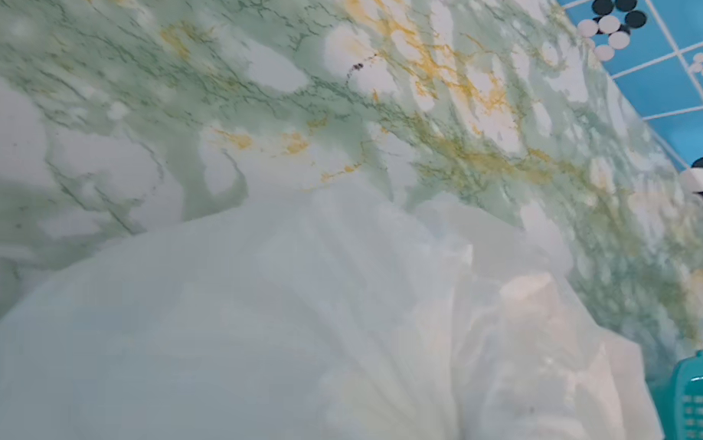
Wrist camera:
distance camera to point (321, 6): 32.4 centimetres
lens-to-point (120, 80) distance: 25.5 centimetres
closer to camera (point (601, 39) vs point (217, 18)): Point (217, 18)
